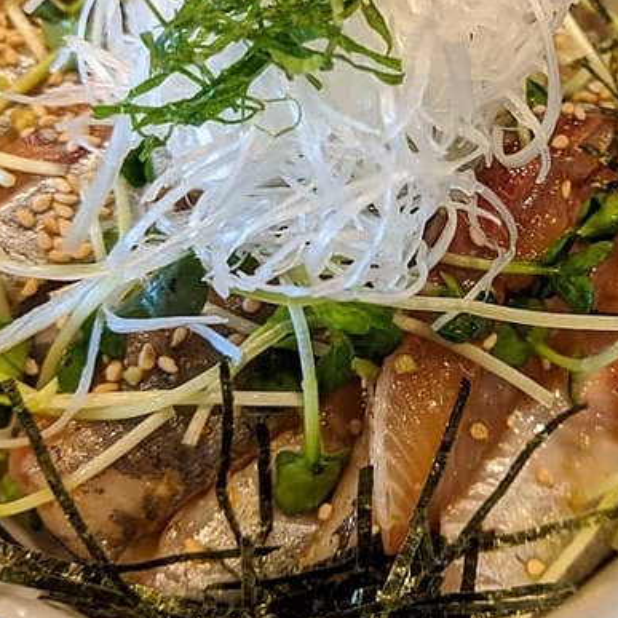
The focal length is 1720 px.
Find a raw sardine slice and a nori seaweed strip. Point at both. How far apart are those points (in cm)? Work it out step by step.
Raw sardine slice: pixel (423, 427), depth ≈ 24.0 cm
Nori seaweed strip: pixel (82, 526), depth ≈ 23.4 cm
Difference in the image plane ≈ 4.8 cm
Depth difference = 24.0 − 23.4 = 0.6 cm
Distance = √(difference in the image plane² + depth difference²) = √(4.8² + 0.6²) = 4.8 cm
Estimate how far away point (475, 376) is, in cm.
24.5
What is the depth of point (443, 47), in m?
0.236
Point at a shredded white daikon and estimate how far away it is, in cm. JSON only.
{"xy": [337, 125], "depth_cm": 23.4}
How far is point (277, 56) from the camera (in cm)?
22.6
